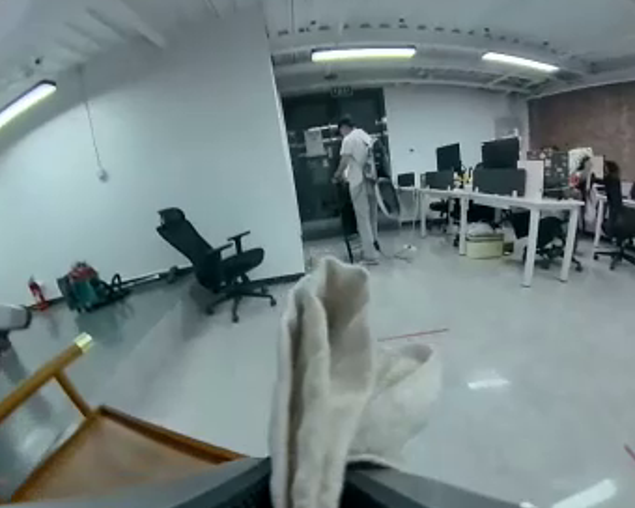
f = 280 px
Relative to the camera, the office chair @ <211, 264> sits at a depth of 2.3 m.
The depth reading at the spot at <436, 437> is 0.9 m.
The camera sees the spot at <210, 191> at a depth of 2.8 m.
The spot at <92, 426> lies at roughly 0.4 m from the camera.
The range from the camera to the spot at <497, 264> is 2.8 m.
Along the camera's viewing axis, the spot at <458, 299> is 2.1 m out.
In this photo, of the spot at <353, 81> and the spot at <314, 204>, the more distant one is the spot at <314, 204>.
